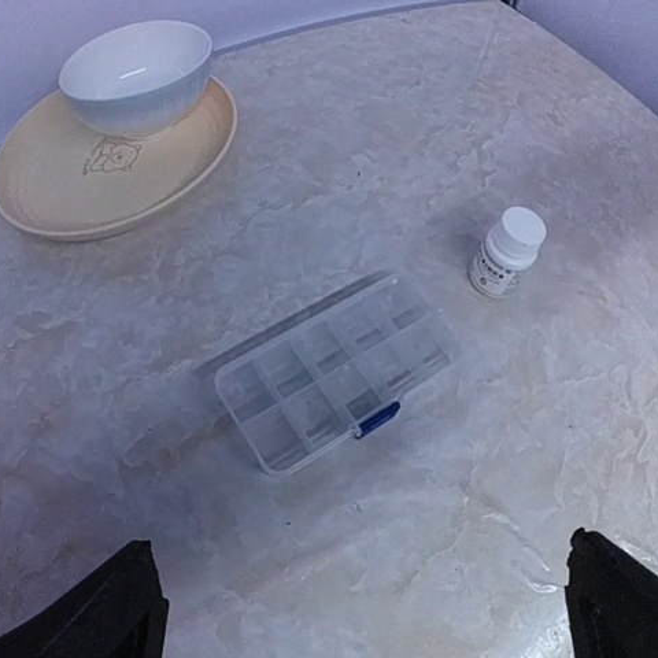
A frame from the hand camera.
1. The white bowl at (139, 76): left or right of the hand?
left
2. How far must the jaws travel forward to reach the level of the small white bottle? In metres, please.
0.200
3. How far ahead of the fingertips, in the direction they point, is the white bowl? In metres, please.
0.327
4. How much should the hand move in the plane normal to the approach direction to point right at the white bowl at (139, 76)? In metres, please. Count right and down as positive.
(-0.179, -0.128)
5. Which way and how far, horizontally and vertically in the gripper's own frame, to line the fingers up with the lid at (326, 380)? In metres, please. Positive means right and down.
(-0.018, 0.057)
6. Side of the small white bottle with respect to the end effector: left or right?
right
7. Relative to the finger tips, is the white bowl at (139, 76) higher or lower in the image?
higher
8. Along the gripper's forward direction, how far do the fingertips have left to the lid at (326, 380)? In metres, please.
0.168
